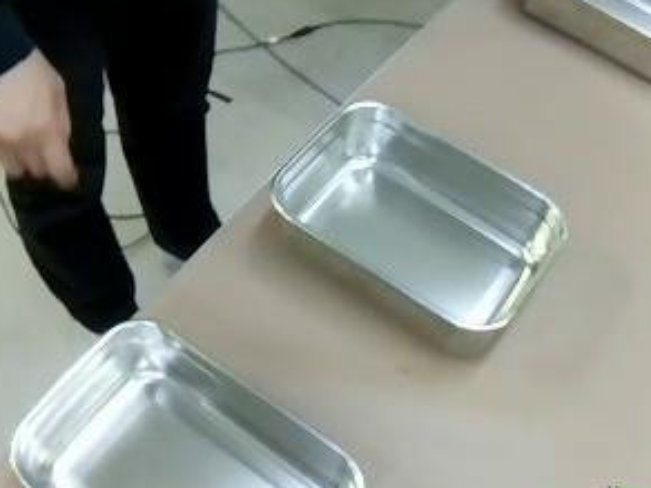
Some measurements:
object length the container located at 442,237 ... 18.9 cm
the container located at 442,237 depth from viewpoint ... 59.1 cm
